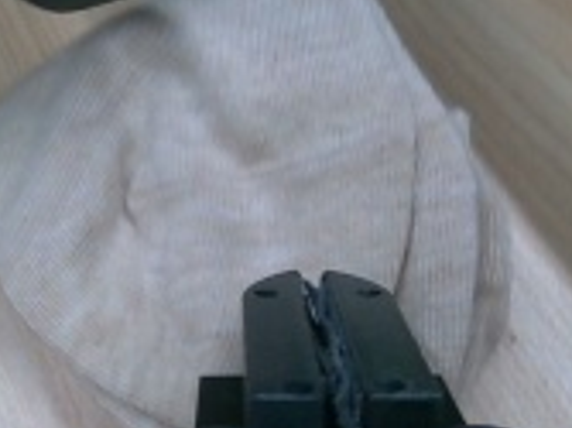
Prompt: Which one's nearer, the spot at pixel 90,398 or the spot at pixel 83,285?
Response: spot at pixel 83,285

Prompt: Estimate the camera's range to the spot at pixel 433,279. (in centimeters) Digits only.
Response: 9.4

Prompt: What's the range from the camera to the spot at pixel 467,90 in centimeters? Digits only.
Response: 15.6

Prompt: In this picture, how far from the camera is the spot at pixel 272,419 in centimeters? Digits only.
Response: 6.8

Prompt: Tell me how far into the scene the spot at pixel 457,214 sits, measured from the camera. (in centimeters) Digits only.
Response: 9.6

Prompt: How far is the spot at pixel 268,104 from where the picture was taken in centimeters? Digits only.
Response: 10.3

